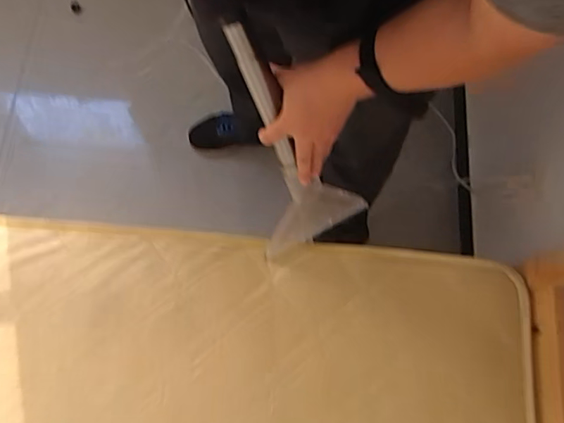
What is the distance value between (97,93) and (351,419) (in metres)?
1.074

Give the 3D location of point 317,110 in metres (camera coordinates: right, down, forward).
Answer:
(0.041, -0.115, 0.551)

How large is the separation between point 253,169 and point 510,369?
77.1 centimetres

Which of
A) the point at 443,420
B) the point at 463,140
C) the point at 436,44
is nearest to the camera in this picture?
the point at 436,44

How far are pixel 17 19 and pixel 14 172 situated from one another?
18.42 inches

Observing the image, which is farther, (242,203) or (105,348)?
(242,203)

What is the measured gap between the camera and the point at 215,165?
1278 millimetres

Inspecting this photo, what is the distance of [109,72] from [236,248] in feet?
2.679

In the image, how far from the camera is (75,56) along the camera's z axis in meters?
1.337

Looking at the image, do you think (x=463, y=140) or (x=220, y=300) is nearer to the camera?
(x=220, y=300)

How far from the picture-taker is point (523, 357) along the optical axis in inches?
28.34

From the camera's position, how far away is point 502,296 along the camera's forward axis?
731 mm

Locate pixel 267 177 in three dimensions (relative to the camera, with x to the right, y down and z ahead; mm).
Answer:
(-36, -89, 1248)

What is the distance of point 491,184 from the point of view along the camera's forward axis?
927 mm

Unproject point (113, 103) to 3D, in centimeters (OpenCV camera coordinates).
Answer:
(-45.9, -29.4, 131.5)

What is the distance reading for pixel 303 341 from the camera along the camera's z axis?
2.413 ft

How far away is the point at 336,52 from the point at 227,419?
20.37 inches

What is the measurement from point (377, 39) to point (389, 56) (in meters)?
0.032

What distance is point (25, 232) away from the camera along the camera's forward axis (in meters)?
0.780

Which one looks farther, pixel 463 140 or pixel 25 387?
pixel 463 140

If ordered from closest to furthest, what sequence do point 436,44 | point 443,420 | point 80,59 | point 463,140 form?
1. point 436,44
2. point 443,420
3. point 463,140
4. point 80,59

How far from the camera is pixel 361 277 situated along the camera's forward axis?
0.749 metres

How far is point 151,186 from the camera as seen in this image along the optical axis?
126.1 centimetres
